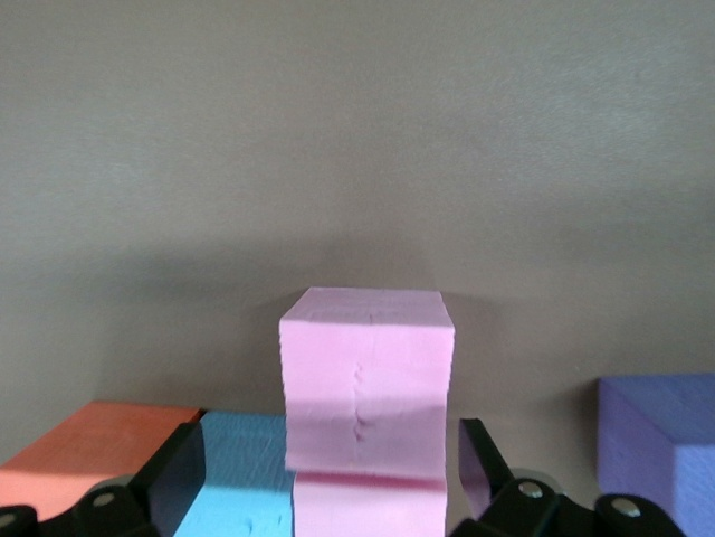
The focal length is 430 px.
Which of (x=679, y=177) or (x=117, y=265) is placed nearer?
(x=679, y=177)

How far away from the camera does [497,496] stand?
105mm

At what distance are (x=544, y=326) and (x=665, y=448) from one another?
0.067m

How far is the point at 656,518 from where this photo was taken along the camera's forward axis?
0.302 feet

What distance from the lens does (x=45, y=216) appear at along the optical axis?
21.9 cm

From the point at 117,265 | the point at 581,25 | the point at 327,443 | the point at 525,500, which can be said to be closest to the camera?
the point at 525,500

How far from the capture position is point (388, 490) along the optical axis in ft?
0.540

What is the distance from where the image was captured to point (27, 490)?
6.94 inches

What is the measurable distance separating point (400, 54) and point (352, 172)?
0.056 meters

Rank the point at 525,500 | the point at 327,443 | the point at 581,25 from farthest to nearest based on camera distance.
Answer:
the point at 581,25
the point at 327,443
the point at 525,500

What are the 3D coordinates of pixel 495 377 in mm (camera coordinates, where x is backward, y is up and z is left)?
(-213, -53, -67)

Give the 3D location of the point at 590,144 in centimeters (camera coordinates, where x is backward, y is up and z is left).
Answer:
(-19.2, 5.6, -10.3)

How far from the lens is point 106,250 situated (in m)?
0.219

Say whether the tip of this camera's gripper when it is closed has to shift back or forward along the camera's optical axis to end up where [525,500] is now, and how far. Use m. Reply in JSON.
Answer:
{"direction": "back", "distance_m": 0.064}

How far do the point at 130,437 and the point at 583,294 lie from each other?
224 mm

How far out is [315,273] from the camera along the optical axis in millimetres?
211

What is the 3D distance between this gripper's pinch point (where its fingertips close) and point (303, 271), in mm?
78

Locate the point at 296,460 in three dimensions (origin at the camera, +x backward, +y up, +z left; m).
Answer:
(-0.166, -0.073, 0.024)

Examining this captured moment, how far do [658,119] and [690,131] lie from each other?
0.015 metres

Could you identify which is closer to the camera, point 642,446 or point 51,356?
point 642,446

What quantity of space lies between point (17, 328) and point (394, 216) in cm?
21.1

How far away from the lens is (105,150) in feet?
0.690

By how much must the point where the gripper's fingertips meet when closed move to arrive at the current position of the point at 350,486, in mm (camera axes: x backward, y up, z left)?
(-1, -23, -7)

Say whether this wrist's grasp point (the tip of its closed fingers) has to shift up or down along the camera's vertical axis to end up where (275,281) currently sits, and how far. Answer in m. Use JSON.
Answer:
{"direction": "up", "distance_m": 0.054}

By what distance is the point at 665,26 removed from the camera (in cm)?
18.2

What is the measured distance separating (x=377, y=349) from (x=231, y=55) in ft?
0.490

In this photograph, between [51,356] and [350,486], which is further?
[51,356]
